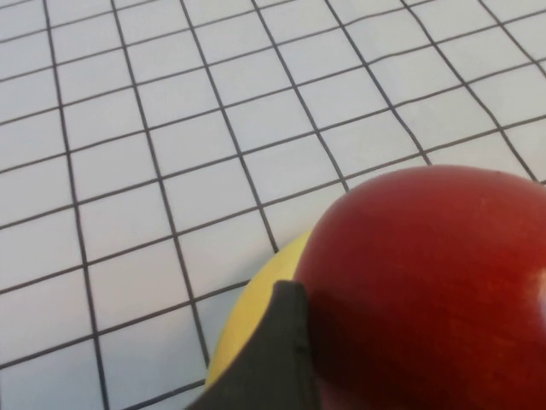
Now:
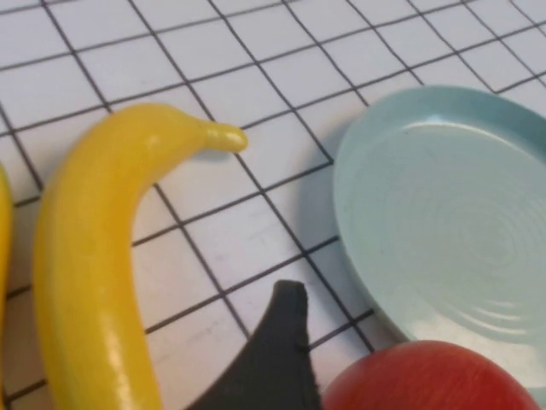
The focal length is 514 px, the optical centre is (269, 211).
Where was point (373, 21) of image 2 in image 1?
out of view
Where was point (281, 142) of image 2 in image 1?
out of view
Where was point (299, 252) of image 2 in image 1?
out of view
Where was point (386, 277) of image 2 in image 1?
out of view
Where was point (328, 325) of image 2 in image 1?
out of view
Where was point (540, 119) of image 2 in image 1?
out of view
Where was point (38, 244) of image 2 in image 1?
out of view
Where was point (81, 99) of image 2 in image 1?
out of view
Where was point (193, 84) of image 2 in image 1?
out of view
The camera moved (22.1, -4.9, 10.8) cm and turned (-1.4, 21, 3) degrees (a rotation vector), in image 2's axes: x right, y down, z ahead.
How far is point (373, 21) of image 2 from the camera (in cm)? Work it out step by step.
In image 1: out of view, so can't triangulate
Depth by eye ~ 34.7 cm
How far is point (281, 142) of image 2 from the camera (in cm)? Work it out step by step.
In image 1: out of view, so can't triangulate
Depth by eye ~ 28.2 cm
